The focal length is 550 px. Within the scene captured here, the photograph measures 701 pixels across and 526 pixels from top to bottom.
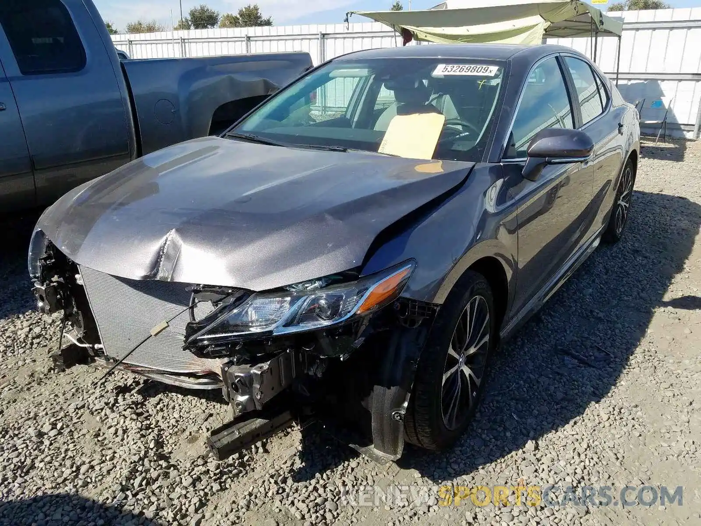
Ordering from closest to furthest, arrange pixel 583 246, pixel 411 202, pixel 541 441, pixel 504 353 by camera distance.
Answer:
pixel 411 202
pixel 541 441
pixel 504 353
pixel 583 246

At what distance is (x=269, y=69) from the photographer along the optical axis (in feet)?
18.1

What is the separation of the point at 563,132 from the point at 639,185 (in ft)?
19.2

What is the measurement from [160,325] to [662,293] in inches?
152

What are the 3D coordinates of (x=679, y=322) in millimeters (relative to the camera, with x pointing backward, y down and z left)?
(-3840, 417, -2307)

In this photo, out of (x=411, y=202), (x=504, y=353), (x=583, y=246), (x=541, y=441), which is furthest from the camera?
(x=583, y=246)

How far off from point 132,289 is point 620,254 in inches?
172

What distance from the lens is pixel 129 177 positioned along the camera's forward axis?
2594 mm

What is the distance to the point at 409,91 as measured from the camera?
311 centimetres

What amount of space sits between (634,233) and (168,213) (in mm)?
4933

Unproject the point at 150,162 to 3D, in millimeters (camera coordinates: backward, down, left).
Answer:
(-2830, -520, 1037)

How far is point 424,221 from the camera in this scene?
6.96 ft

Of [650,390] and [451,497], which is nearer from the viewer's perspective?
[451,497]

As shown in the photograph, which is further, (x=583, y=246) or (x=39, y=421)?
(x=583, y=246)

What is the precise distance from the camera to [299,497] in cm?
223

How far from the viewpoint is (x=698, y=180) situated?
8.00 meters

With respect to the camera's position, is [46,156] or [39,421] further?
[46,156]

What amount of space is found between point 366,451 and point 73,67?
3.86m

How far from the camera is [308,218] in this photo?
2.03 m

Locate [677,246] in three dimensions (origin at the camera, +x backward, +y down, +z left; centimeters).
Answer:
(-526, -16, -314)

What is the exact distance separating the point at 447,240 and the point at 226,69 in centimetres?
382

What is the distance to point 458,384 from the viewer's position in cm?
247

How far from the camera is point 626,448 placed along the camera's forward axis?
2588mm
